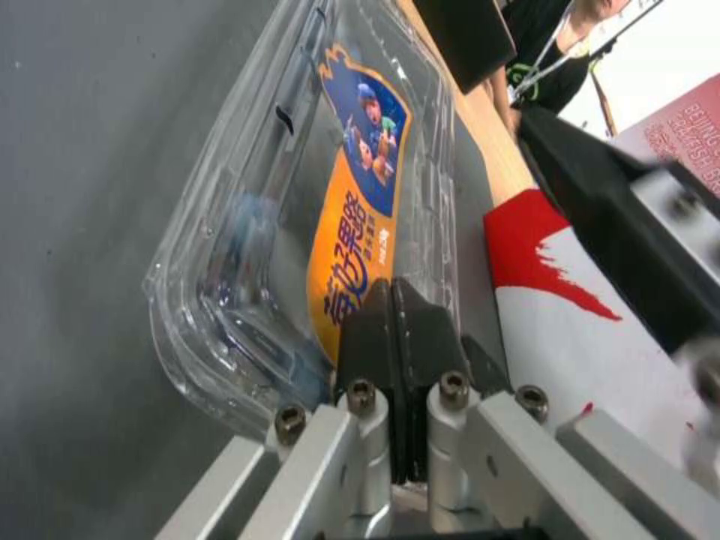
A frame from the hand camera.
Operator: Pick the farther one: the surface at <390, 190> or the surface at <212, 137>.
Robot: surface at <390, 190>
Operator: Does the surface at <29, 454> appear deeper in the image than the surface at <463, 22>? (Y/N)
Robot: N
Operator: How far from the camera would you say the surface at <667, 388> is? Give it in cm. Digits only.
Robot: 21
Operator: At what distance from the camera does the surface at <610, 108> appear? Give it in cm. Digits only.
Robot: 268
